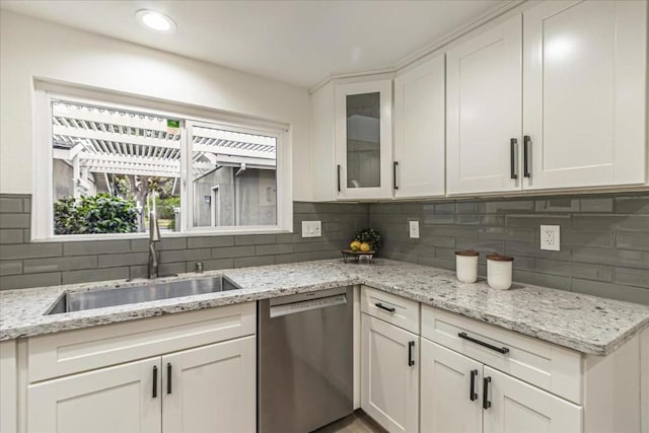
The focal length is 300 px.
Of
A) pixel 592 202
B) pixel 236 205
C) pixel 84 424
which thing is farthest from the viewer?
pixel 236 205

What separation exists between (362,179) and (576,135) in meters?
1.15

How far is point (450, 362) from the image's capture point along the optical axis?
4.30 ft

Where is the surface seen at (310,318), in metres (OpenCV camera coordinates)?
(-0.07, 0.55, 1.62)

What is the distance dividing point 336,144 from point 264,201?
0.68 m

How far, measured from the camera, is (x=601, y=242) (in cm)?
133

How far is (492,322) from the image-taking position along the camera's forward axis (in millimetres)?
1131

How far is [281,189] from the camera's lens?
91.1 inches

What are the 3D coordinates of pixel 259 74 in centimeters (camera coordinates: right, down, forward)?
(-45, -98, 209)

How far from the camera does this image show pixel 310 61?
1.90 m

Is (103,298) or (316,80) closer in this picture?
(103,298)

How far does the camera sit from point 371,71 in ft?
6.55

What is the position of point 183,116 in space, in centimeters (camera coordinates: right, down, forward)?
(-90, -64, 193)

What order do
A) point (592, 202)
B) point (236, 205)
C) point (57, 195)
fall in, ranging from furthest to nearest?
point (236, 205)
point (57, 195)
point (592, 202)

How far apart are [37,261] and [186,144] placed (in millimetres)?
982

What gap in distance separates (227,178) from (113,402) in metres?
1.38

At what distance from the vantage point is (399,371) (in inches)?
61.6

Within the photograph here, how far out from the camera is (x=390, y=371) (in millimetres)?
1611

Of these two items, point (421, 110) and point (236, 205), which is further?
point (236, 205)

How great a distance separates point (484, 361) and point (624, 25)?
1302 millimetres

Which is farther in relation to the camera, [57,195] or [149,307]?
[57,195]

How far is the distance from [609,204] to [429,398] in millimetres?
1172

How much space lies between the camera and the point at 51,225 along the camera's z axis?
158 centimetres
